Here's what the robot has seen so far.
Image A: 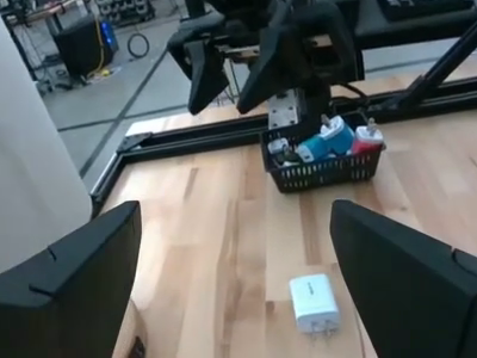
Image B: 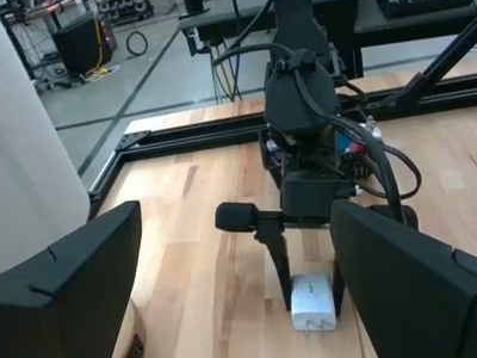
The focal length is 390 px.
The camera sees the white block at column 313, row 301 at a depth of 352 mm.
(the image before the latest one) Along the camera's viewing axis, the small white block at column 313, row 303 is 353 mm out.
